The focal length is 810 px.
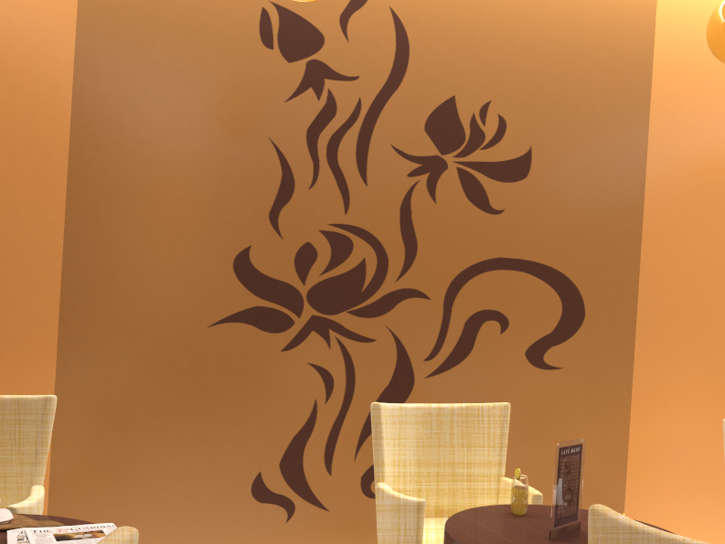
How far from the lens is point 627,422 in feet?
15.1

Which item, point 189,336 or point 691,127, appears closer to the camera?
point 189,336

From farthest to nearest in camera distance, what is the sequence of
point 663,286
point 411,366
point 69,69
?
1. point 663,286
2. point 411,366
3. point 69,69

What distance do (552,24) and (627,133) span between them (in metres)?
0.74

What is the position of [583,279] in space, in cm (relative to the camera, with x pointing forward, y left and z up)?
(454, -123, -4)

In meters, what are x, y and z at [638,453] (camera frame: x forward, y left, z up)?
(4.61, -1.58, -1.04)

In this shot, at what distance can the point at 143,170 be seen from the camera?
3.96 metres

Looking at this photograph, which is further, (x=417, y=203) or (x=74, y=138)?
(x=417, y=203)

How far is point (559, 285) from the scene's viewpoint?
450cm

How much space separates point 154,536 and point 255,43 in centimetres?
250

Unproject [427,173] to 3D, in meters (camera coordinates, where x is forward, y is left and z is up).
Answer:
(4.31, -0.34, 0.52)

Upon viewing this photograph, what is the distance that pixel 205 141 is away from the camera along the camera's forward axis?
4027mm

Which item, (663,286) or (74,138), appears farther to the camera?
(663,286)

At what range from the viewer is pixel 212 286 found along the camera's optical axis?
13.2 feet

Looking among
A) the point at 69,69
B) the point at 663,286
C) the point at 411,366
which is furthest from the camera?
the point at 663,286

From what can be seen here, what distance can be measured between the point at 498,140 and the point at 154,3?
190 cm

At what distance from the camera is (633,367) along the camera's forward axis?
461 cm

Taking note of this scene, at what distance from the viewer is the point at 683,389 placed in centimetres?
469

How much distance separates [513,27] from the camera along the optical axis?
4.45 m

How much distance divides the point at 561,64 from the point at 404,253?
139 centimetres

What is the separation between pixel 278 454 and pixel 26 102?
2.09 metres

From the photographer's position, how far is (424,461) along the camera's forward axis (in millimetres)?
3790

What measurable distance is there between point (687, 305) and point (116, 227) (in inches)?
126
